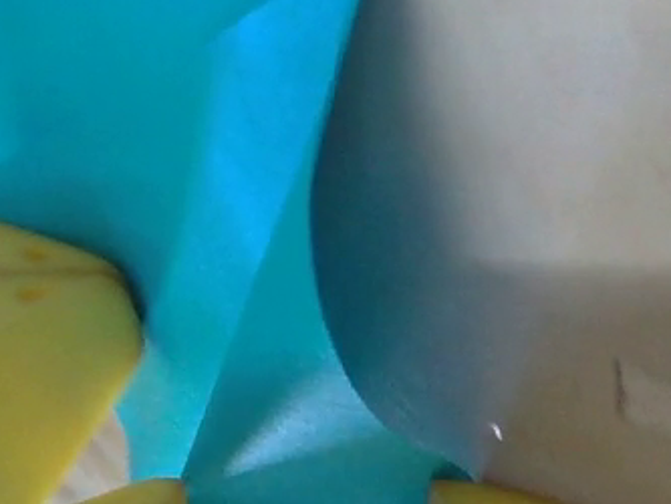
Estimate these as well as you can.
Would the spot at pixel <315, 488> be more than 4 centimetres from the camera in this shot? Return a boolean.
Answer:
True
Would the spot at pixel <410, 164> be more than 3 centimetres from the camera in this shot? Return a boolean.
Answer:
True
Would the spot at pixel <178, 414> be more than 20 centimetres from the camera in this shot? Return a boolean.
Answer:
False
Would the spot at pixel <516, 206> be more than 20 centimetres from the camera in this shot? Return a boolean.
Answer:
False
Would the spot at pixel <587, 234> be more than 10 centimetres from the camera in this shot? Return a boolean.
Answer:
False
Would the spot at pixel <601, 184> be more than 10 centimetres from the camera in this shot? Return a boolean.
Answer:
False
